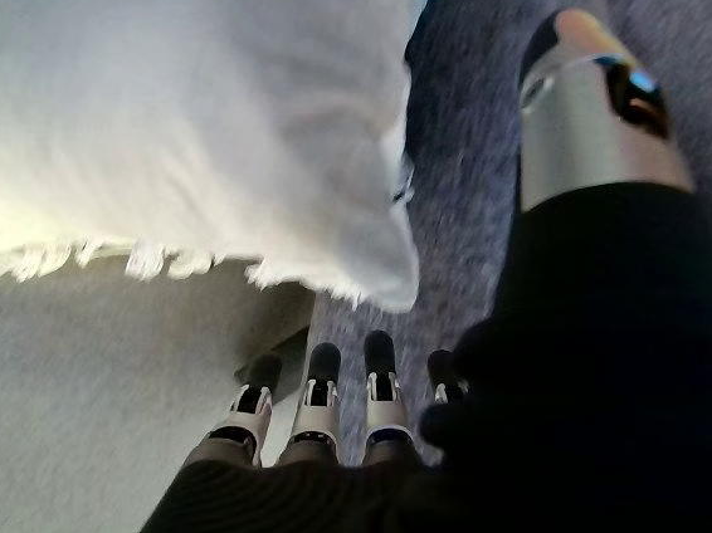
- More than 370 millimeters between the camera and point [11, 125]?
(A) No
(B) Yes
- (A)
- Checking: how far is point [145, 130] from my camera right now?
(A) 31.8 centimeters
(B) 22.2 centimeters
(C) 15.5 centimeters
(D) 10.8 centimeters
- (C)
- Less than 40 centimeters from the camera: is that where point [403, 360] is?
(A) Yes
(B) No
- (A)
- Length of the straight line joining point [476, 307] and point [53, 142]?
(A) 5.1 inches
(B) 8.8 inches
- (B)
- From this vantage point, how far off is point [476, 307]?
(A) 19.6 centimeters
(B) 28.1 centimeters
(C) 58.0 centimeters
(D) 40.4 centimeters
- (A)
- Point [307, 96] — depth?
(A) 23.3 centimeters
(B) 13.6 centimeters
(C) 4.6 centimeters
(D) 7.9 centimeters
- (B)
